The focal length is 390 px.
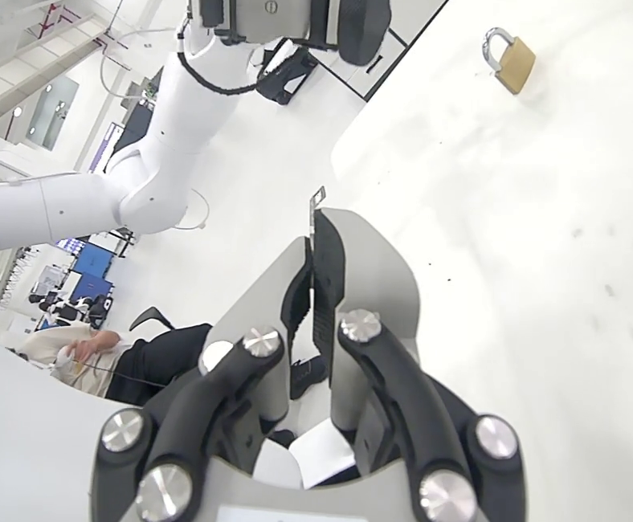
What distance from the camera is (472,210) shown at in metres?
0.37

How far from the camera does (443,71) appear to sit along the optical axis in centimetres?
50.5

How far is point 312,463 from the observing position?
881 mm

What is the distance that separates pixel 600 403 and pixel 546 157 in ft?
0.64

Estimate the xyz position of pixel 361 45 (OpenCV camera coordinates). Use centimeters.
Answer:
(3.0, -13.2, 22.8)

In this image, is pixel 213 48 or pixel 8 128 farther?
pixel 8 128

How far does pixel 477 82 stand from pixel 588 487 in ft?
1.30

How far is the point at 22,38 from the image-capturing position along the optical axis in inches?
180.69

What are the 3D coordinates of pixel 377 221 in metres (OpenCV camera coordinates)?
(0.082, -0.051, 0.492)

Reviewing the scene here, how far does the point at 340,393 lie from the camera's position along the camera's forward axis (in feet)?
0.31

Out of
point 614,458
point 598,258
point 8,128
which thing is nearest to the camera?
point 614,458

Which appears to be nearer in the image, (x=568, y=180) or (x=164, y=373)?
(x=568, y=180)

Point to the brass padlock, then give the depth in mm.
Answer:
(511, 63), 371 mm

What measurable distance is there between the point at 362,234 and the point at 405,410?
5.1 cm

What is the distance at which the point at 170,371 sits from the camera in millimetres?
1352

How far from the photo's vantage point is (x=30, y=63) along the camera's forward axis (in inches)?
178.27

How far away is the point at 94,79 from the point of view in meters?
5.16

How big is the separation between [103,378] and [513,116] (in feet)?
4.70

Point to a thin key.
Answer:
[318, 197]
